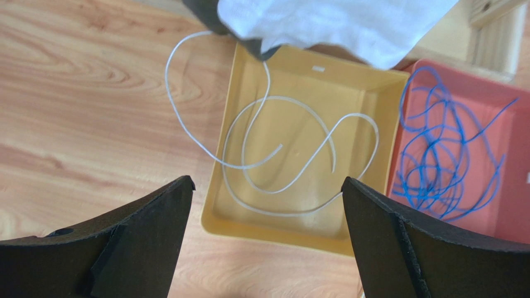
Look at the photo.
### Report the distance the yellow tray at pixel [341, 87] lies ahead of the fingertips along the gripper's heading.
7.8 inches

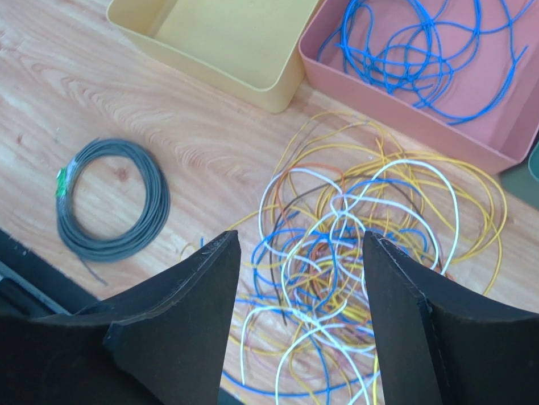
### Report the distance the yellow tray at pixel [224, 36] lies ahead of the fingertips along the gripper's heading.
11.4 inches

